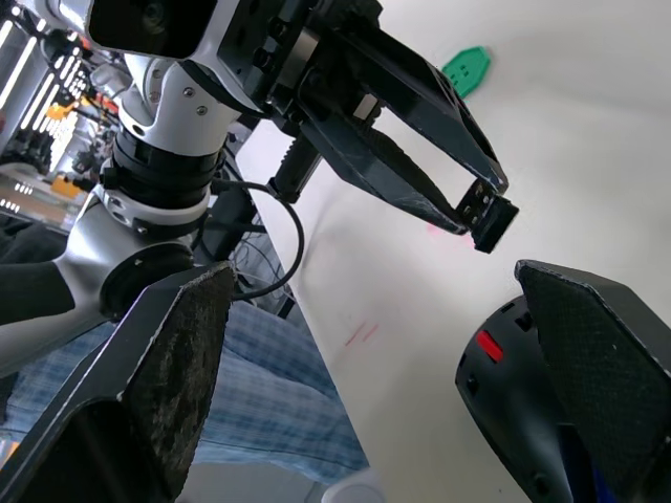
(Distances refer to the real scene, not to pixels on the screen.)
* **measured distance pixel (612, 476) to pixel (307, 21):** 13.7 centimetres
* **pixel (612, 476) camera depth:** 6.9 centimetres
* **pixel (491, 440) z distance from camera:** 16.4 centimetres
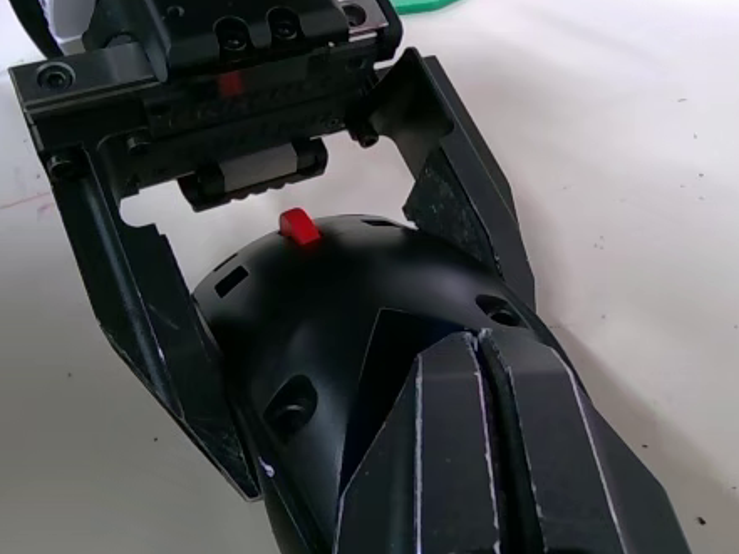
* **measured distance pixel (711, 189) to pixel (277, 442):** 13.8 centimetres
* **pixel (552, 390) camera depth:** 7.4 centimetres
* **pixel (711, 189) z distance from camera:** 17.5 centimetres
